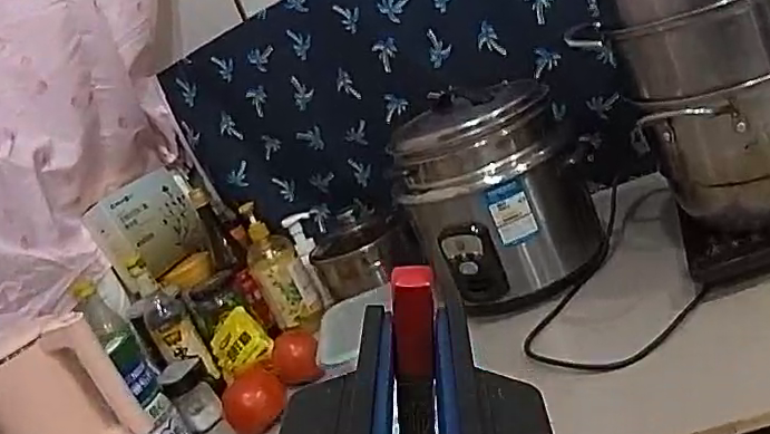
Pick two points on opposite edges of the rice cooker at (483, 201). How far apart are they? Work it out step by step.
Actual size: about 23.2 cm
Opposite edges: (418, 237), (576, 150)
Size in pixels = sqrt((576 - 418)^2 + (237 - 150)^2) = 180 px
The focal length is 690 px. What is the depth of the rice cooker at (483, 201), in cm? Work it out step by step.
Distance = focal length * actual size / size in pixels = 690 * 23.2 / 180 = 88.9 cm
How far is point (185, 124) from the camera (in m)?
1.286
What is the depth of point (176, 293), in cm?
105.9
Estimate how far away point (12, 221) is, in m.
0.886
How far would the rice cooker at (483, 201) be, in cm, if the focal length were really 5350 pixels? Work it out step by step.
Distance = focal length * actual size / size in pixels = 5350 * 23.2 / 180 = 689.6 cm
